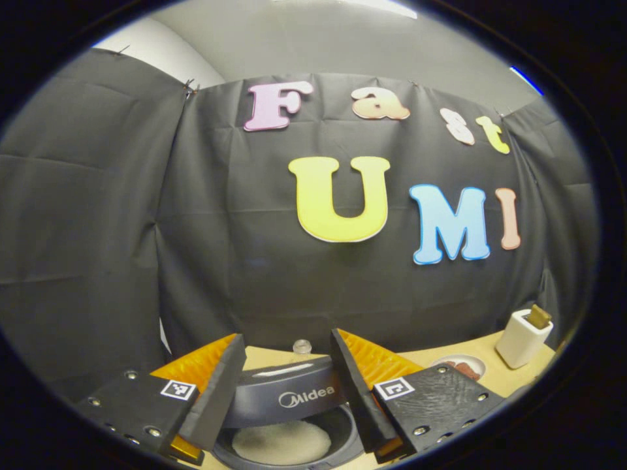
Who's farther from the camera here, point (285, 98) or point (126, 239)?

point (285, 98)

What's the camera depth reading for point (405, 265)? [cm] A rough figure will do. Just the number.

65

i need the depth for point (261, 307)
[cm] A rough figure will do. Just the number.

65

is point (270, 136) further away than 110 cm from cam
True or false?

False.

